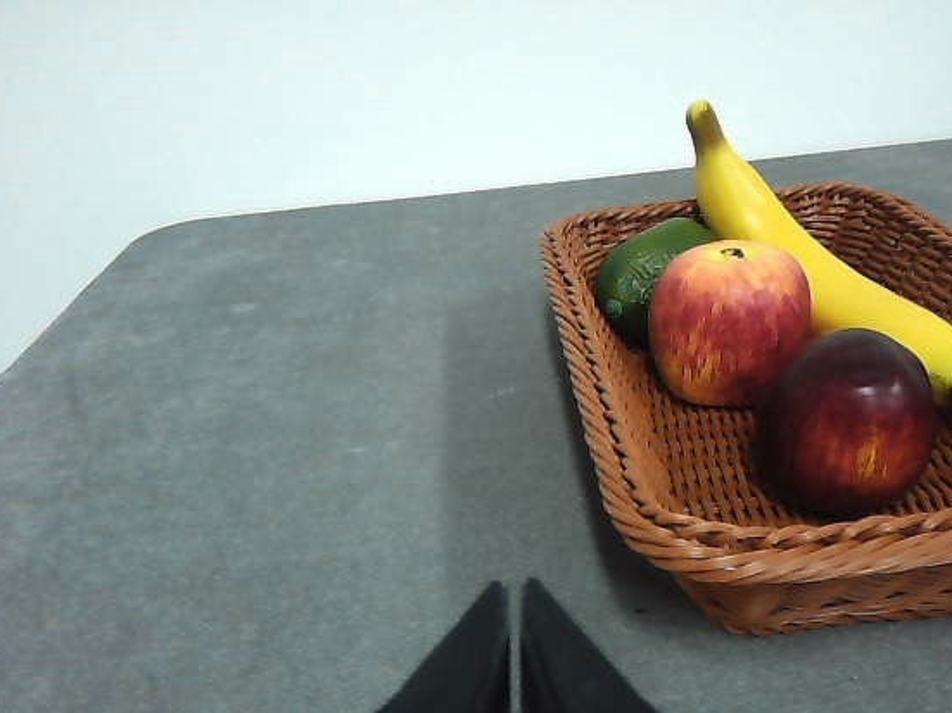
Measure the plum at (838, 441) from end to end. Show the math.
Real span ≈ 6.8 cm
Edges: (795, 506), (902, 347)
Span in pixels = √((902 − 795)² + (506 − 347)²) = 192 px
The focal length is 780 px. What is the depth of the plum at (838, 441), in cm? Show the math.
Depth = focal length × real span ÷ span in pixels = 780 × 6.8 ÷ 192 = 27.6 cm
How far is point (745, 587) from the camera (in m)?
0.233
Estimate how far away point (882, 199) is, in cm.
42.2
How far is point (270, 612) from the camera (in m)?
0.290
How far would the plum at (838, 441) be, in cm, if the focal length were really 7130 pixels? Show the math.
Depth = focal length × real span ÷ span in pixels = 7130 × 6.8 ÷ 192 = 252.5 cm
